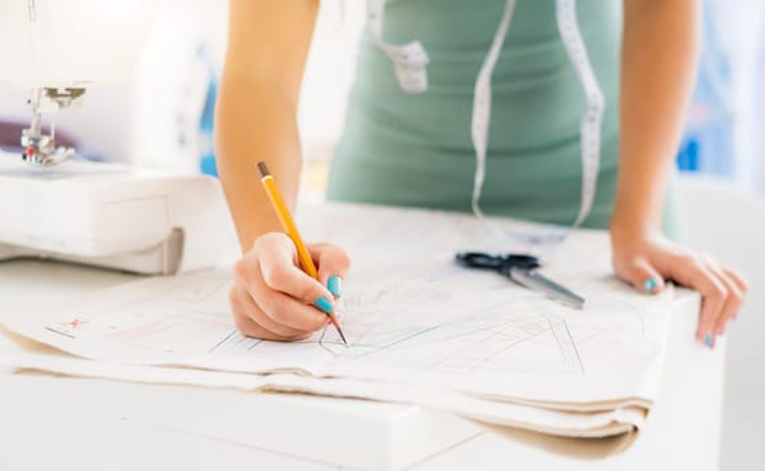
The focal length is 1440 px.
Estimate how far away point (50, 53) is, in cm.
128.8
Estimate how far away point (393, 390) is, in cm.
107.0
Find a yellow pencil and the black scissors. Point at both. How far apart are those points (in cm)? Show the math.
Yellow pencil: pixel (292, 232), depth ≈ 120.6 cm
Black scissors: pixel (522, 275), depth ≈ 139.5 cm
Difference across the image ≈ 21.6 cm
Depth difference = 139.5 - 120.6 = 18.9 cm
Total distance = sqrt(difference across the image^2 + depth difference^2) = sqrt(21.6^2 + 18.9^2) = 28.7 cm
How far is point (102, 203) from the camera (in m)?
1.315
